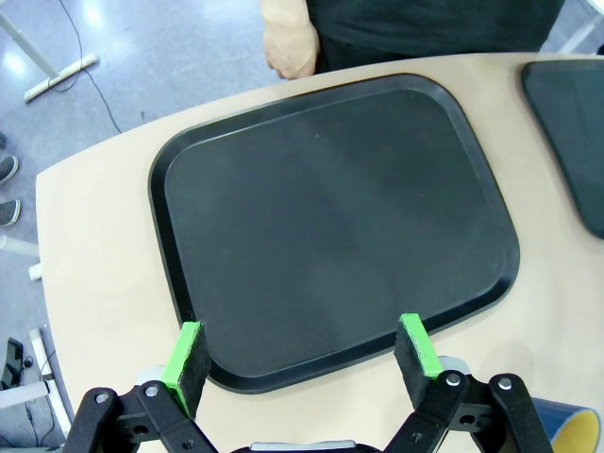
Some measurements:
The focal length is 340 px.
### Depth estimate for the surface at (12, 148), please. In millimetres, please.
Around 1235 millimetres.

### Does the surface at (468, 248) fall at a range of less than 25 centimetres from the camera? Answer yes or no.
No.

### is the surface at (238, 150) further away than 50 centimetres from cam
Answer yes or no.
No.

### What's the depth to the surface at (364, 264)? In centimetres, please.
Around 31.1 centimetres.

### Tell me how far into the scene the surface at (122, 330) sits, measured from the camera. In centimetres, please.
Around 29.7 centimetres.

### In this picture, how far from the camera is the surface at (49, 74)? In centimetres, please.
Around 121.8 centimetres.

